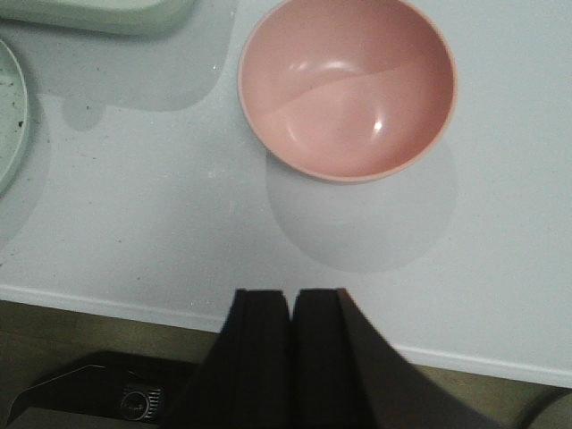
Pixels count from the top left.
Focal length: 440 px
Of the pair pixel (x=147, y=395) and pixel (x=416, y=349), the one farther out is pixel (x=147, y=395).
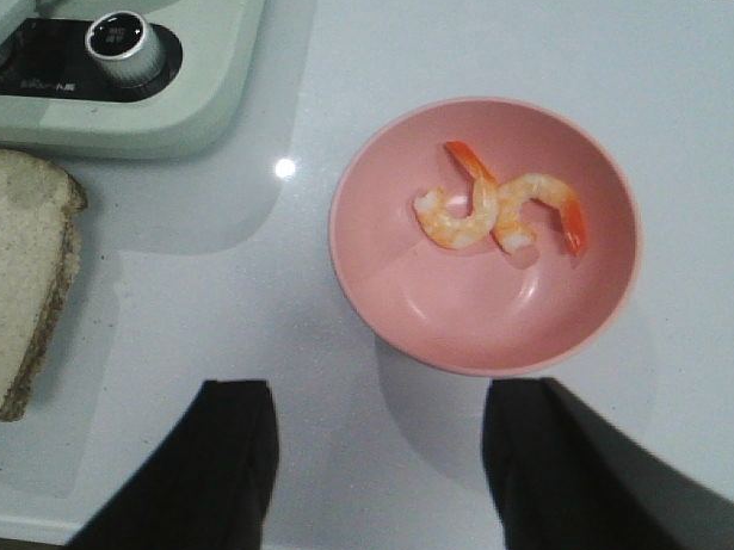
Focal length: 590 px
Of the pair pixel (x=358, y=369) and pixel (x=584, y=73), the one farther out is pixel (x=584, y=73).
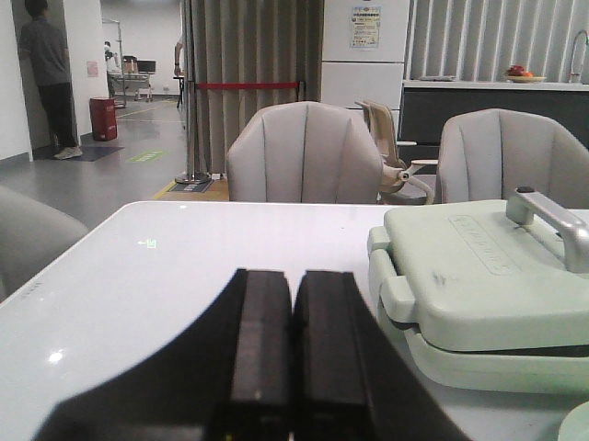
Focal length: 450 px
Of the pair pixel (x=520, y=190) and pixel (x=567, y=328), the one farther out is pixel (x=520, y=190).
